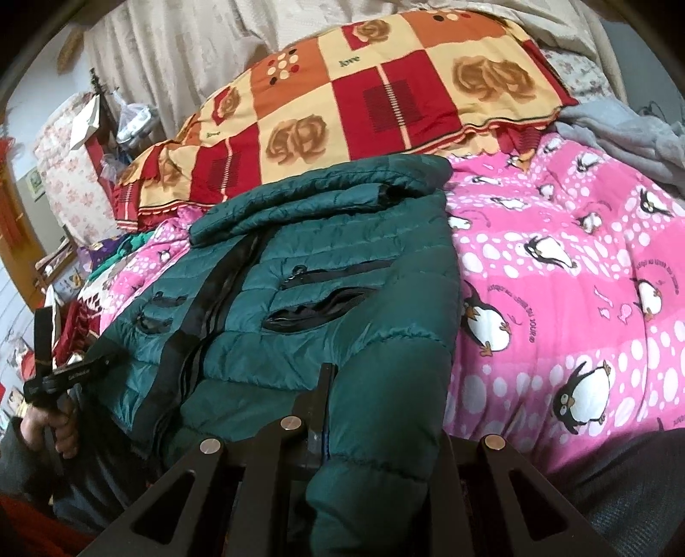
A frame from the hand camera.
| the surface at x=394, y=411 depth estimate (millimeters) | 66 |
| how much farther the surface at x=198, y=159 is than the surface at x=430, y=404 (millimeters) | 636 |
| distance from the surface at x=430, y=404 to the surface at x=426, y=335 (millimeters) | 29 |
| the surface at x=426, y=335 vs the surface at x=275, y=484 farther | surface at x=426, y=335 |
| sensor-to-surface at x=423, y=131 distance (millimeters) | 476 |
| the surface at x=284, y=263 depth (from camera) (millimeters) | 257 |
